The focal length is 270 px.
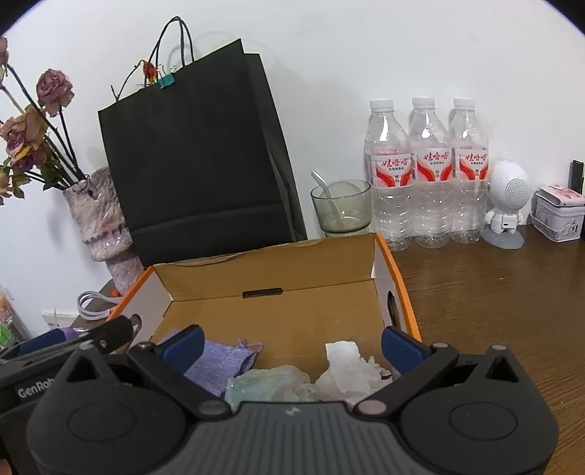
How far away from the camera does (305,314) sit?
32.6 cm

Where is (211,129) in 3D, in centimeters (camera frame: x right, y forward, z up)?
(-9.7, 28.0, 15.6)

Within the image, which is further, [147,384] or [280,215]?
[280,215]

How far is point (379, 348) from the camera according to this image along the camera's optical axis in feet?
0.843

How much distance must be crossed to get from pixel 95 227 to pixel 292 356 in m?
0.370

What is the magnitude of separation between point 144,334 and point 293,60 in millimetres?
440

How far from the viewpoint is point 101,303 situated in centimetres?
45.2

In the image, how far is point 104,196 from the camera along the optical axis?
353 mm

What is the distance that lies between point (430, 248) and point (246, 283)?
0.933 feet

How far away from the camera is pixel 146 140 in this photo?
298mm

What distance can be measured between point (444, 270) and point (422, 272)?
32 millimetres

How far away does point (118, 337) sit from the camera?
0.140 metres

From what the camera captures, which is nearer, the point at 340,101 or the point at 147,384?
the point at 147,384

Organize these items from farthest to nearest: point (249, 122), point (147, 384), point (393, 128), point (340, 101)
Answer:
point (340, 101) > point (393, 128) > point (249, 122) > point (147, 384)

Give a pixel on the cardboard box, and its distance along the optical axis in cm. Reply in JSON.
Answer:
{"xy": [271, 270], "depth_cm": 35.4}

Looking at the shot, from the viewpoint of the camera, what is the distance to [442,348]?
8.4 centimetres

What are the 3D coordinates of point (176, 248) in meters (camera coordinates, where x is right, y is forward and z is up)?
(-0.172, 0.370, 0.021)

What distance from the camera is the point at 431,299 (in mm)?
298
